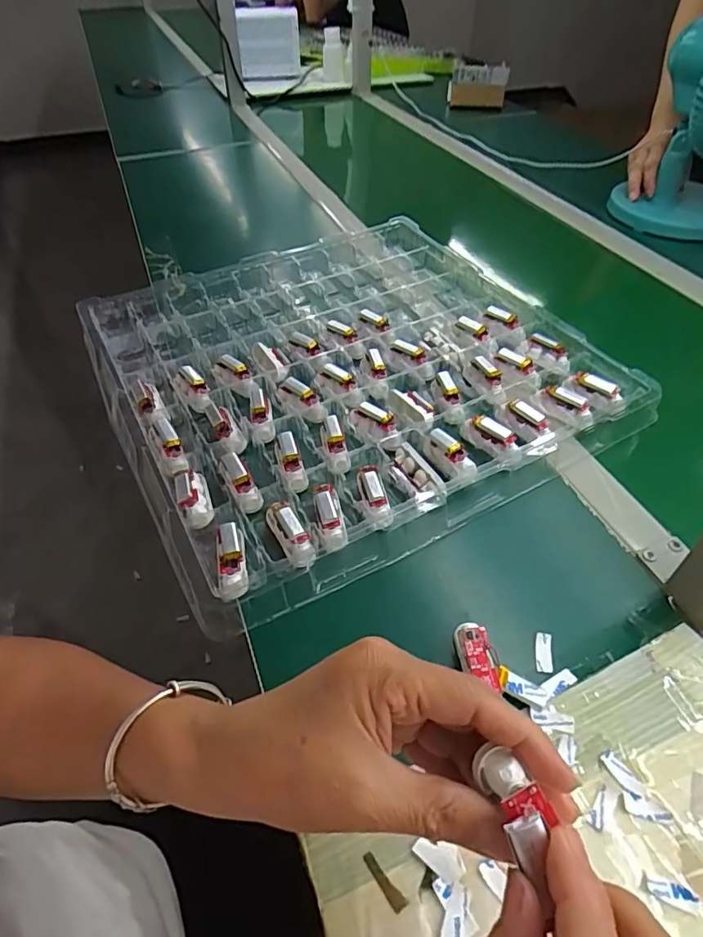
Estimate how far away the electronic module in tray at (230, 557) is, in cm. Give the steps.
Opposite edges: (231, 522), (234, 600)
Actual span ≈ 5.9 cm
Span in pixels = √((234 - 231)² + (600 - 522)²) = 78 px
Focal length ≈ 520 px
Depth = focal length · actual span / span in pixels = 520 · 5.9 / 78 = 39.3 cm
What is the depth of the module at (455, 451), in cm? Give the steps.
Opposite edges: (432, 429), (463, 474)
Actual span ≈ 4.7 cm
Span in pixels = √((463 - 432)² + (474 - 429)²) = 55 px
Depth = focal length · actual span / span in pixels = 520 · 4.7 / 55 = 44.4 cm
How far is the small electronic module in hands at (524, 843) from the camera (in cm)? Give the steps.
Opposite edges: (473, 757), (554, 920)
Actual span ≈ 6.5 cm
Span in pixels = √((554 - 473)² + (920 - 757)²) = 182 px
Depth = focal length · actual span / span in pixels = 520 · 6.5 / 182 = 18.6 cm
